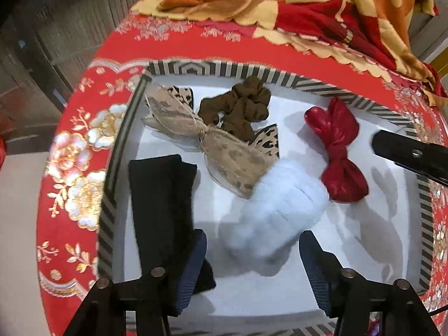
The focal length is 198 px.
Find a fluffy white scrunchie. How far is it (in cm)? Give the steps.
Location: (277, 209)
Edge pixels: (245, 252), (310, 175)
Span in the image = sqrt((310 - 245)**2 + (252 - 175)**2) = 101 px
Physical span ~ 6.8 cm
Distance from the camera = focal length * physical span / span in the image = 198 * 6.8 / 101 = 13.3 cm
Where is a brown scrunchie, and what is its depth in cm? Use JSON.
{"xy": [238, 106], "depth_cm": 16.1}
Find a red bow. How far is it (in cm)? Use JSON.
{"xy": [338, 151], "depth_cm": 17.2}
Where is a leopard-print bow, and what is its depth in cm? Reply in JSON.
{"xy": [222, 145], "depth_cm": 13.7}
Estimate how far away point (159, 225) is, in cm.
11.6
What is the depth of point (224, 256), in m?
0.150
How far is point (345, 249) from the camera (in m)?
0.171
